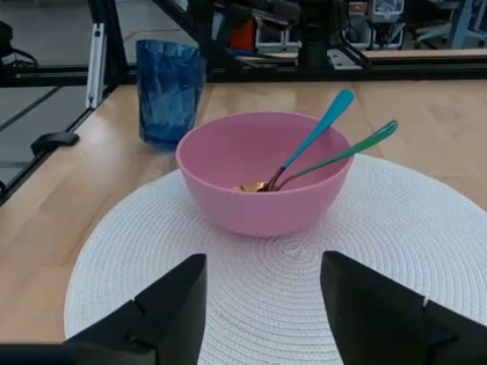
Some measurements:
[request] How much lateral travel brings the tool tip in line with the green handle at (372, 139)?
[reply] 10.1 cm right
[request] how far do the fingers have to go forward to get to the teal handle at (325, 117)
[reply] 25.9 cm
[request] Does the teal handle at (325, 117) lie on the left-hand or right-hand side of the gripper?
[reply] Right
